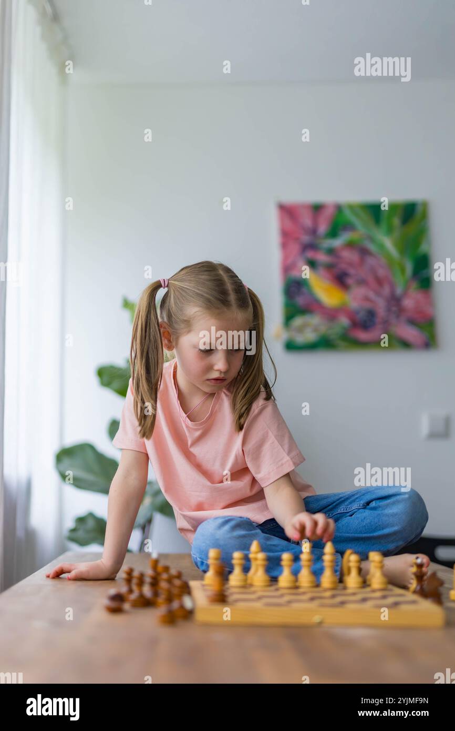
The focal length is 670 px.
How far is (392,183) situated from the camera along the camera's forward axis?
2.72 m

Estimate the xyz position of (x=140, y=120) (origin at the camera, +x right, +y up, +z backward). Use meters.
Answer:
(-0.35, 0.99, -2.71)

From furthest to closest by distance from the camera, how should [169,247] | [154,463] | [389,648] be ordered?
[169,247] > [154,463] > [389,648]

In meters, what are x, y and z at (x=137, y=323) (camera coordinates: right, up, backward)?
(-0.19, 0.09, -1.45)

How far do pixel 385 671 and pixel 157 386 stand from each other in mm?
880

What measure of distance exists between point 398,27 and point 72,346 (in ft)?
5.50

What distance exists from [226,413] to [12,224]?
964mm

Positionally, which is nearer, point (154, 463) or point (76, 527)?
point (154, 463)

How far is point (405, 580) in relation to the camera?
119 cm

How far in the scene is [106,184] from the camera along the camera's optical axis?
2.68m

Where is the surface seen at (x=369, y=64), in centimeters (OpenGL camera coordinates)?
(55, 117, -261)

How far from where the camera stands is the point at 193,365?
1355 millimetres

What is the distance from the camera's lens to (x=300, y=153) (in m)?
2.71

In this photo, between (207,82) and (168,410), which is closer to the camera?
(168,410)

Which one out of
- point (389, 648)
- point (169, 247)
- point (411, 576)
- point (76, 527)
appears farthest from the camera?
point (169, 247)

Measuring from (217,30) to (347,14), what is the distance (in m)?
0.46

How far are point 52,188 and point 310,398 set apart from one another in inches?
49.9

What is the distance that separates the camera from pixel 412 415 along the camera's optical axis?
265 cm

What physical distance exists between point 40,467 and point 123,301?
68 cm

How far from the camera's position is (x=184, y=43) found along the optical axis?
248 cm

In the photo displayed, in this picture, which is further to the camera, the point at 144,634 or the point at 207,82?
the point at 207,82

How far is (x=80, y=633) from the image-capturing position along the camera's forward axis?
83cm

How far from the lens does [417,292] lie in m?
2.66
